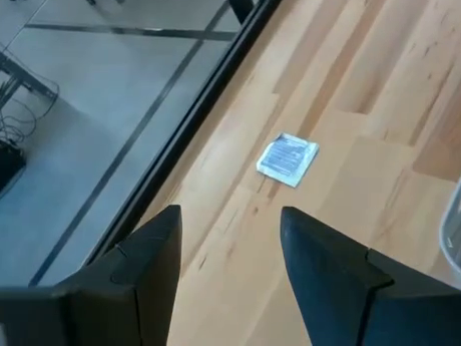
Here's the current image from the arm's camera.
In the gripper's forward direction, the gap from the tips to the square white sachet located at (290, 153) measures 8.6 inches.
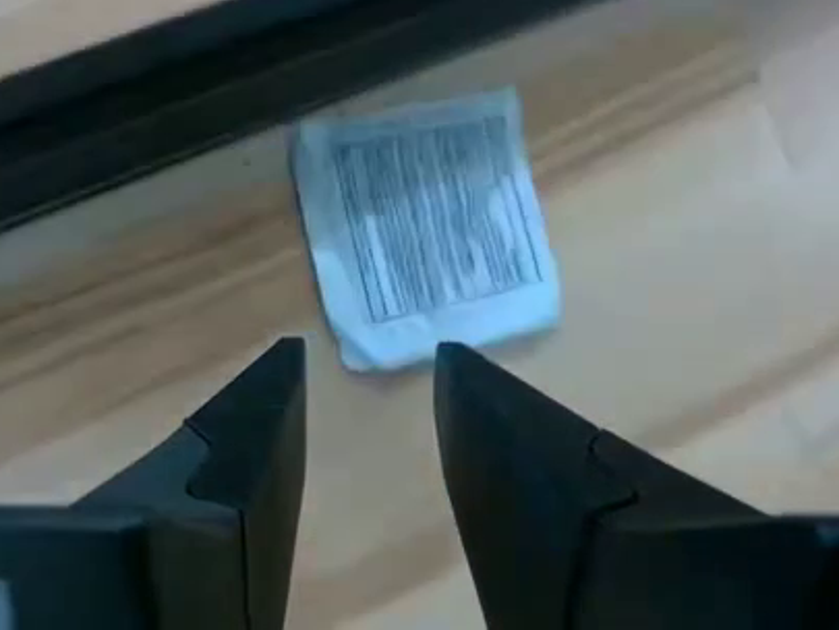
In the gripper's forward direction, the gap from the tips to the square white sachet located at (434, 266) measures 1.1 inches.
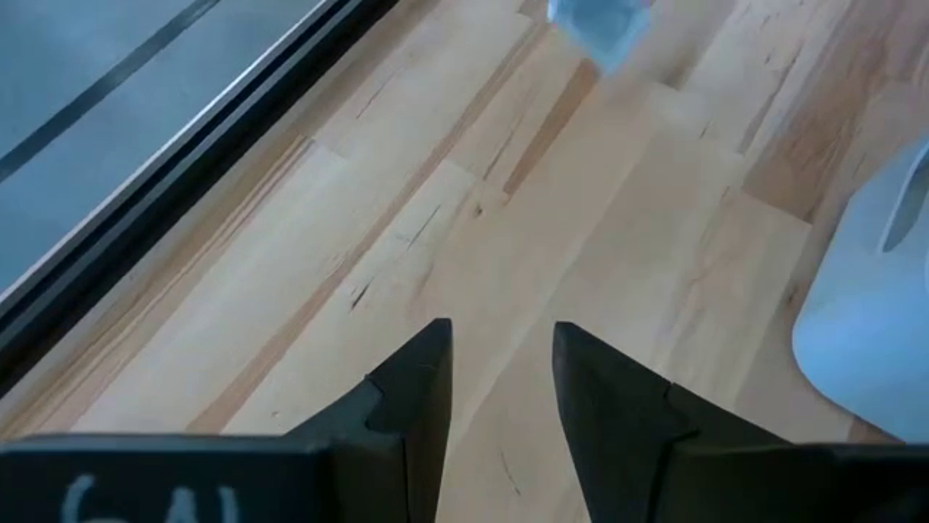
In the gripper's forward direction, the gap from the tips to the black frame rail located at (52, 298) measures 4.0 inches.
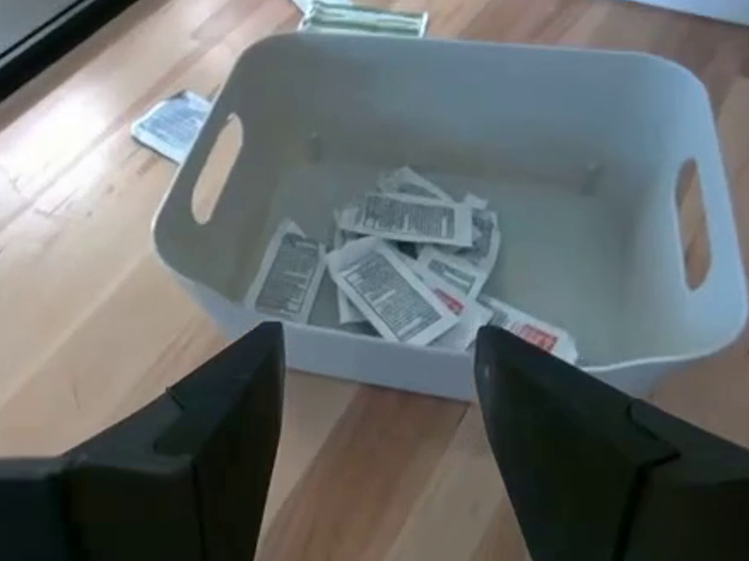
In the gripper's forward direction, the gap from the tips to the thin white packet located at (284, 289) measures 6.1 inches.
